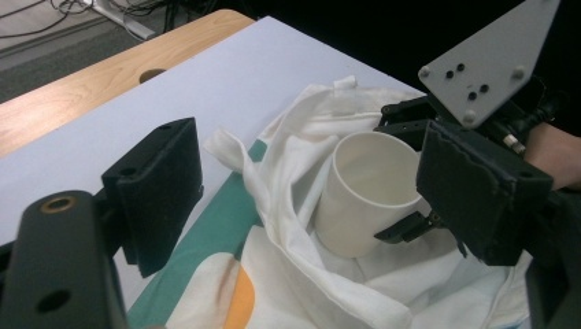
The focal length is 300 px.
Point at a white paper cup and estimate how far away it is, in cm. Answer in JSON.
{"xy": [374, 211], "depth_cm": 21.3}
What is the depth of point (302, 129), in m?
0.301
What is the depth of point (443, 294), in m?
0.262
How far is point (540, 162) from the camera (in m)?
0.221
